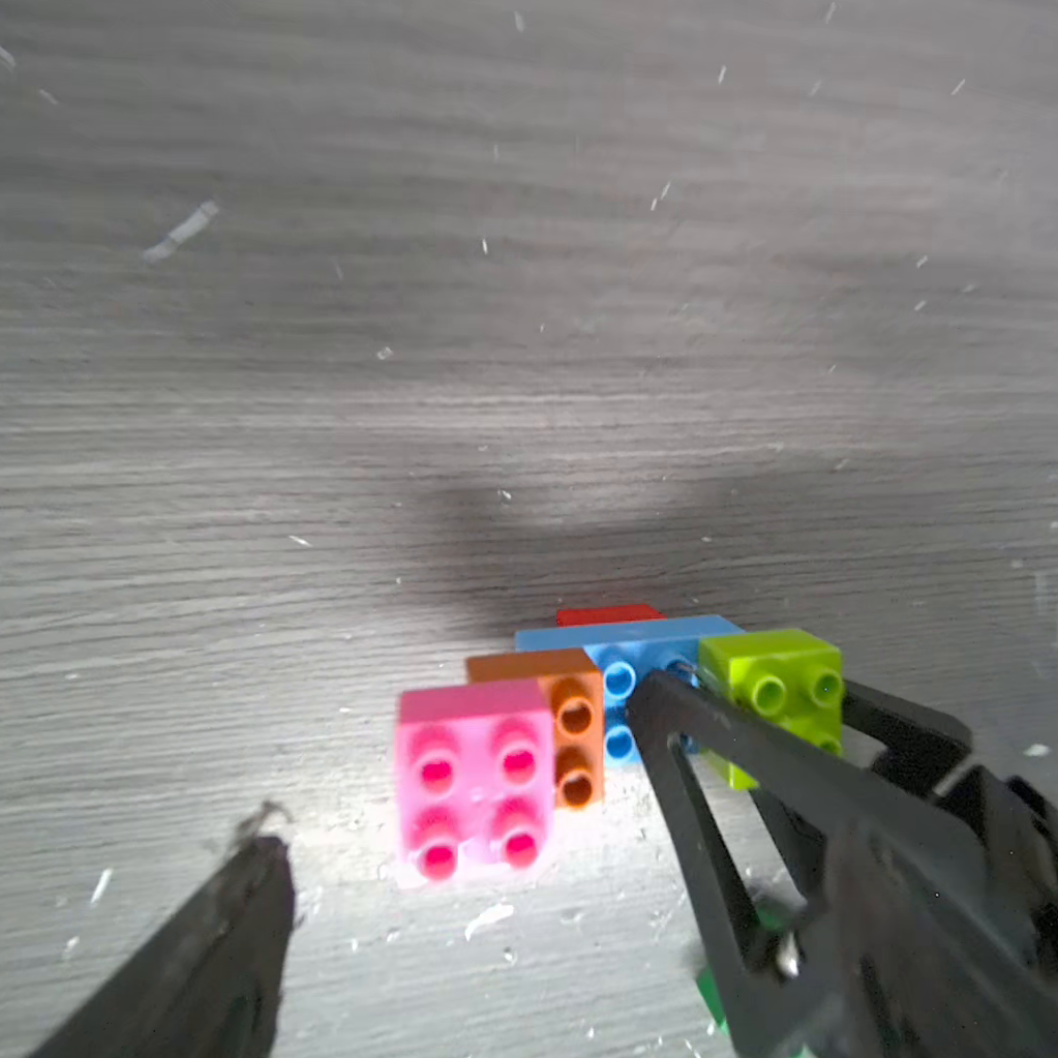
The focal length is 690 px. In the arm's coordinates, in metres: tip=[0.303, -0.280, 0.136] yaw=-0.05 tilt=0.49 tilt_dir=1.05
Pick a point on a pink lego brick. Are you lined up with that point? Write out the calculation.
Pink lego brick: pixel (476, 733)
Spot straight below the gripper: (499, 741)
Error right in the picture ≈ -0.004 m
Error up in the picture ≈ 0.002 m
Picture right, in the arm's axes = (cos(yaw), sin(yaw)) = (cos(-0.05), sin(-0.05)) = (0.999, -0.050)
Picture up, in the arm's axes = (-sin(yaw), cos(yaw)) = (0.050, 0.999)
Move = error right × picture right + error up × picture up = -0.004 × (0.999, -0.050) + 0.002 × (0.050, 0.999) = (-0.004, 0.002) m
Target = tip + move = (0.303, -0.280) + (-0.004, 0.002) = (0.299, -0.278) m
Distance to move = √((-0.004)² + 0.002²) = 0.004 m
Lined up (within 0.02 m)? 0.004 < 0.02, so yes
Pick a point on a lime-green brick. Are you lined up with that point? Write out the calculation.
Lime-green brick: pixel (779, 673)
Spot straight below the gripper: (499, 741)
Error right in the picture ≈ 0.073 m
Error up in the picture ≈ 0.004 m
Picture right, in the arm's axes = (cos(yaw), sin(yaw)) = (cos(-0.05), sin(-0.05)) = (0.999, -0.050)
Picture up, in the arm's axes = (-sin(yaw), cos(yaw)) = (0.050, 0.999)
Move = error right × picture right + error up × picture up = 0.073 × (0.999, -0.050) + 0.004 × (0.050, 0.999) = (0.073, 0.000) m
Target = tip + move = (0.303, -0.280) + (0.073, 0.000) = (0.376, -0.280) m
Distance to move = √(0.073² + 0.000²) = 0.073 m
Lined up (within 0.02 m)? 0.073 ≥ 0.02, so no
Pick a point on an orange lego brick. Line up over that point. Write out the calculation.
Orange lego brick: pixel (572, 682)
Spot straight below the gripper: (499, 741)
Error right in the picture ≈ 0.020 m
Error up in the picture ≈ 0.006 m
Picture right, in the arm's axes = (cos(yaw), sin(yaw)) = (cos(-0.05), sin(-0.05)) = (0.999, -0.050)
Picture up, in the arm's axes = (-sin(yaw), cos(yaw)) = (0.050, 0.999)
Move = error right × picture right + error up × picture up = 0.020 × (0.999, -0.050) + 0.006 × (0.050, 0.999) = (0.020, 0.005) m
Target = tip + move = (0.303, -0.280) + (0.020, 0.005) = (0.323, -0.275) m
Distance to move = √(0.020² + 0.005²) = 0.021 m
Lined up to begin with (within 0.02 m)? 0.021 ≥ 0.02, so no
